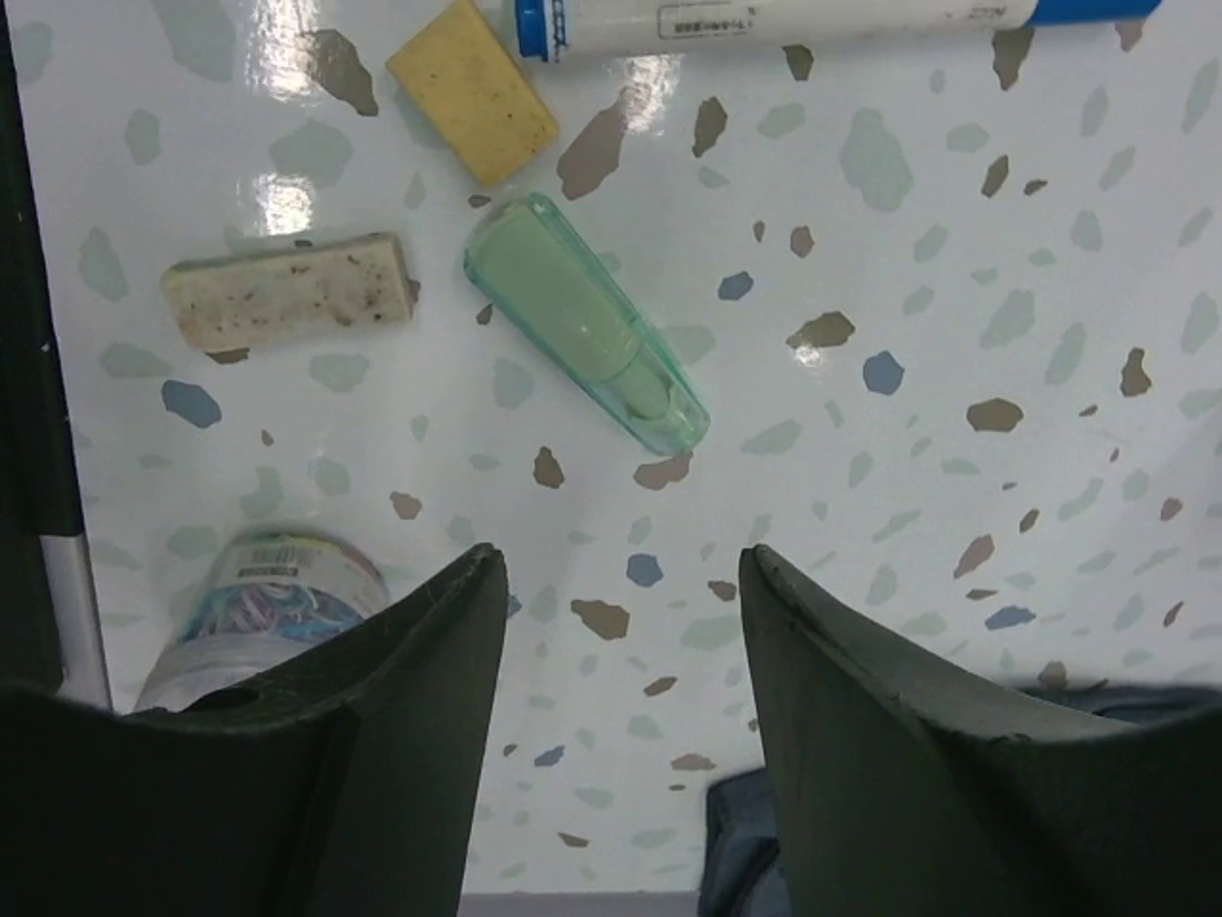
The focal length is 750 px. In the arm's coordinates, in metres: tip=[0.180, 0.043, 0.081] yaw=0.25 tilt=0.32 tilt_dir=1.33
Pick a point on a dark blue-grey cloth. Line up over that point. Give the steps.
Dark blue-grey cloth: at (745, 879)
Where the gripper would land: (583, 400)
Offset right in the image ≈ 0.071 m
Offset up in the image ≈ -0.276 m
Image right, in the arm's axes = (cos(yaw), sin(yaw)) = (cos(0.25), sin(0.25)) = (0.969, 0.247)
Image up, in the arm's axes = (-sin(yaw), cos(yaw)) = (-0.247, 0.969)
Move = offset right · image right + offset up · image up = 0.071 · (0.969, 0.247) + (-0.276) · (-0.247, 0.969) = (0.137, -0.250) m
Goal = tip + move = (0.180, 0.043) + (0.137, -0.250) = (0.317, -0.207) m
Distance to move = √(0.137² + (-0.250)²) = 0.285 m
Lined up to begin with (within 0.02 m)? 0.285 ≥ 0.02, so no
